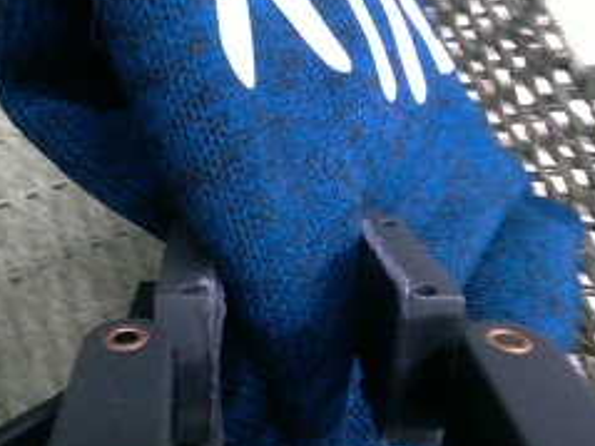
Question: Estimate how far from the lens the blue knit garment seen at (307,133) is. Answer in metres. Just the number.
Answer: 0.094

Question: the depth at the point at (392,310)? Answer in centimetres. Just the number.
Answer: 7.9

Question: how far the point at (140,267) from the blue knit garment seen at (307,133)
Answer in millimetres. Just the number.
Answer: 134

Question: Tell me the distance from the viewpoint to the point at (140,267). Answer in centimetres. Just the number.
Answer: 20.7

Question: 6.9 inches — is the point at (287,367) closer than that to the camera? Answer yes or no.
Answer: Yes

